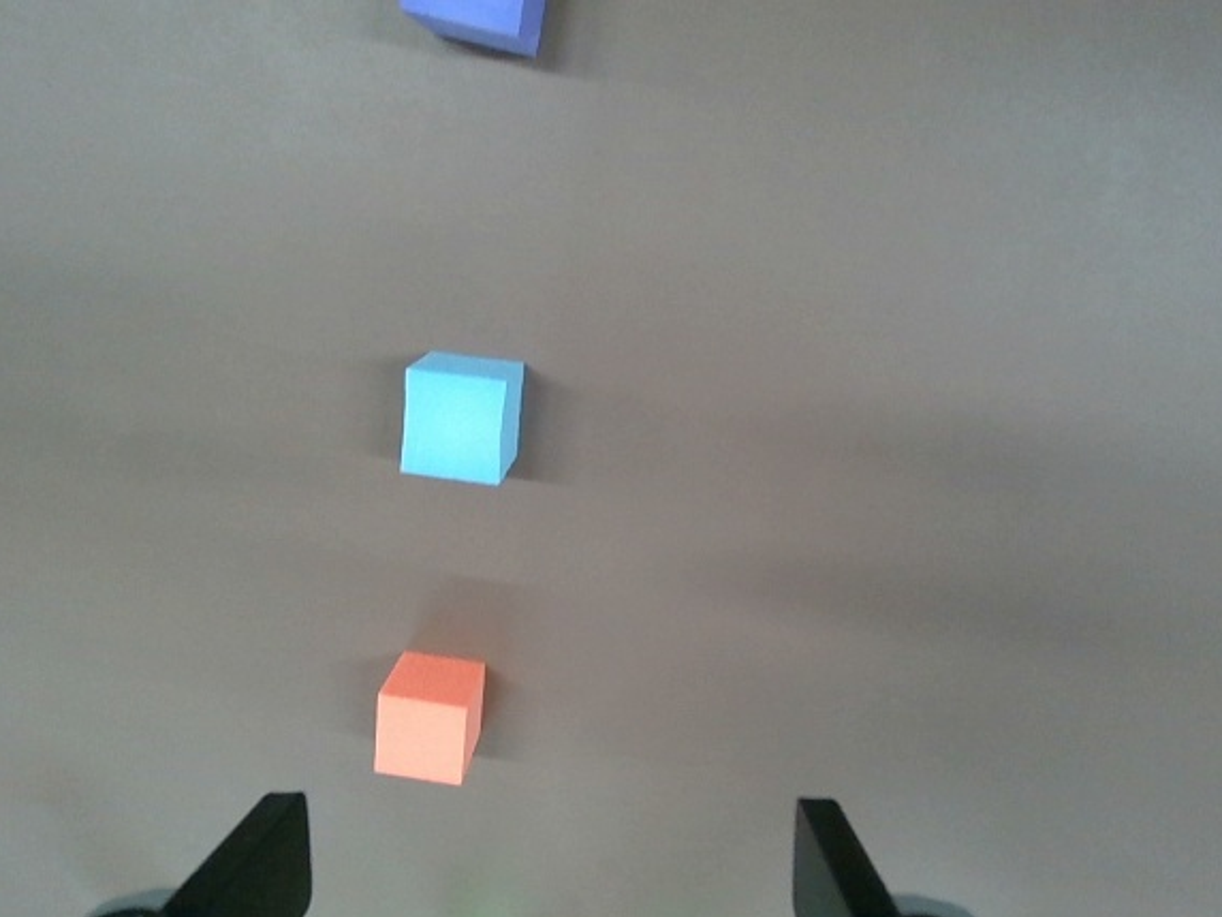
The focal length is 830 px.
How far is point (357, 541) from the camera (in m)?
0.568
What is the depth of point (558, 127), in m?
0.469
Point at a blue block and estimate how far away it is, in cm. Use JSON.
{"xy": [458, 415], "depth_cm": 46.9}
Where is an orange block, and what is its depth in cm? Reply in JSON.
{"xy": [432, 719], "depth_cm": 54.6}
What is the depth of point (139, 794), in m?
0.656
